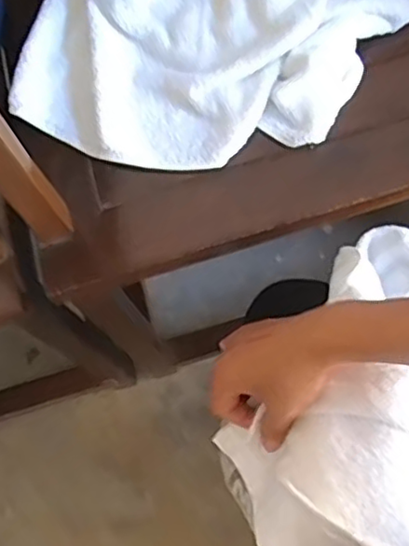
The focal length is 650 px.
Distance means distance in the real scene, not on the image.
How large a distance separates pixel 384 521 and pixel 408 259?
0.203 meters

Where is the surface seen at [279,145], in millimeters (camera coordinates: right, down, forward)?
(68, -115, 572)

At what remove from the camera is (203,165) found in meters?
0.569

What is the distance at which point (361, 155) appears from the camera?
1.852 feet

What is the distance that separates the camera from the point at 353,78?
57.5 centimetres

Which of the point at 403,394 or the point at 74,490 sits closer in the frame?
the point at 403,394

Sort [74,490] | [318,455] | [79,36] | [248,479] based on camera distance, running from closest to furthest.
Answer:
[318,455]
[248,479]
[79,36]
[74,490]

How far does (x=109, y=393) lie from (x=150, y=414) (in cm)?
6.8

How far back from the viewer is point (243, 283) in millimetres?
1004

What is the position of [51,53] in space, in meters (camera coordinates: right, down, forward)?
(-0.145, -0.210, 0.620)

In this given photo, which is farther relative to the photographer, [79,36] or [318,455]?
[79,36]

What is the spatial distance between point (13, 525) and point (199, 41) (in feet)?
2.289

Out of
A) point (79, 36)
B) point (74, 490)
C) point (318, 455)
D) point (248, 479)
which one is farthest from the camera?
point (74, 490)

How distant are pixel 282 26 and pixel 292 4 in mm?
21

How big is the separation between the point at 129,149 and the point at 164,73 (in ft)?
0.289

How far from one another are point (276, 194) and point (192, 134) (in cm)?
9.4

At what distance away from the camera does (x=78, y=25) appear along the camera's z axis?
643 mm

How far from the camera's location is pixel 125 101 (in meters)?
0.599

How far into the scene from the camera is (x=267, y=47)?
22.29 inches

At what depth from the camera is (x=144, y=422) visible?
0.957m

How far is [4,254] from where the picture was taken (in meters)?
0.578

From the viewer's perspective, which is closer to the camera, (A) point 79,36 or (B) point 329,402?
(B) point 329,402

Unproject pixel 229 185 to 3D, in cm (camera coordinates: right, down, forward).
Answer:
(2.4, -8.0, 58.8)
